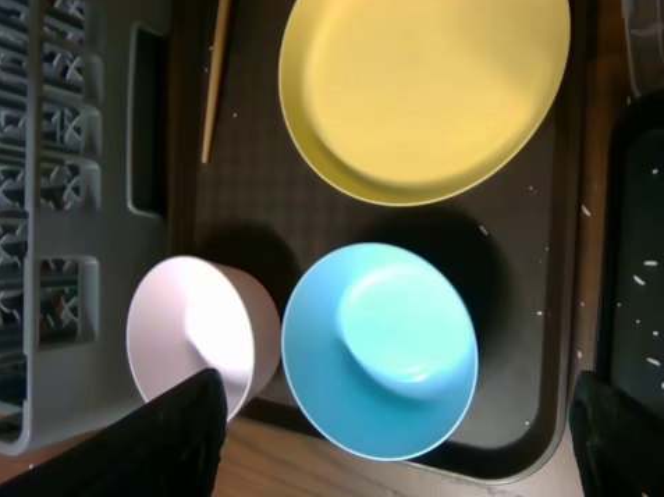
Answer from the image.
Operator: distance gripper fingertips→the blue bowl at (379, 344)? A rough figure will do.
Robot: 0.21m.
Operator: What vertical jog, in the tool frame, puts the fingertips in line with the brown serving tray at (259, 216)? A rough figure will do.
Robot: Down: 0.05m.
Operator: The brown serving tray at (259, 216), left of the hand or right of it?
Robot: Left.
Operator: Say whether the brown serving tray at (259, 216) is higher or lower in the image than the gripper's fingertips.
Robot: Higher.
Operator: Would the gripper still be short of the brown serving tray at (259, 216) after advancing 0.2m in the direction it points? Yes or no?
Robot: Yes.
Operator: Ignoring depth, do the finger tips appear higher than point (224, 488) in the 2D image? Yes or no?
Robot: Yes.
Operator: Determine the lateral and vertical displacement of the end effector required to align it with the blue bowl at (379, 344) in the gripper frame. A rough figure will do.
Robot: Left: 0.01m, down: 0.11m.
